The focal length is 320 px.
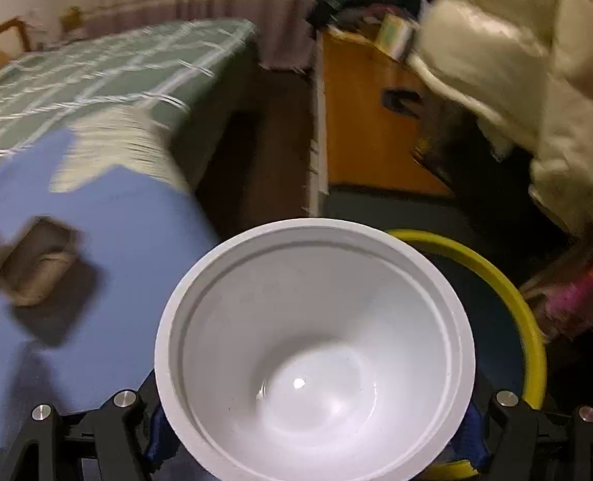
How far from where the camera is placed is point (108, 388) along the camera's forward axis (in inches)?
5.62

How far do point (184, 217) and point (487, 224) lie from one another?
38.0 centimetres

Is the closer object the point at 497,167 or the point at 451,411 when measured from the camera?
the point at 451,411

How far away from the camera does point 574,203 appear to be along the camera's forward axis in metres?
0.200

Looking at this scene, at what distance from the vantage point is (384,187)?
56.6cm

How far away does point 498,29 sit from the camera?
201mm

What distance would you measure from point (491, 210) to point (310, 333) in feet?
1.203

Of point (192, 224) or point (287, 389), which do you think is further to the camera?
point (192, 224)

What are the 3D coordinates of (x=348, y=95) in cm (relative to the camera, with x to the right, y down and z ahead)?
(15.0, -43.1, 85.7)

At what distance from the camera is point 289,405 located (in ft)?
0.328

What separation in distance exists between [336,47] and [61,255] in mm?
1482

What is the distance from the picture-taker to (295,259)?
0.113m

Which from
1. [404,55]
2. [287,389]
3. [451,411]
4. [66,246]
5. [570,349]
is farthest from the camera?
[404,55]

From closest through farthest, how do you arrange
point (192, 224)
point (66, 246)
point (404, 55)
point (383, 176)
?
point (66, 246) → point (192, 224) → point (383, 176) → point (404, 55)

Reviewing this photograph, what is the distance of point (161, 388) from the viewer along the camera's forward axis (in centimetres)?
7.5

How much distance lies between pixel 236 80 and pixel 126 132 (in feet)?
4.478

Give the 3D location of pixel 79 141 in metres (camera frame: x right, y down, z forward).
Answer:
(-0.240, -0.111, 0.276)

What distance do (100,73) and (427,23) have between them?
4.188 feet

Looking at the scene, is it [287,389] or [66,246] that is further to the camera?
[66,246]

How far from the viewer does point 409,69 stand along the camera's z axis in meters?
1.164

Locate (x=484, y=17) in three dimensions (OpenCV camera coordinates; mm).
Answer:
(181, -225, 212)

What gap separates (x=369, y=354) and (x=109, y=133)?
0.337m

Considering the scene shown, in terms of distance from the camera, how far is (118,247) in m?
0.209
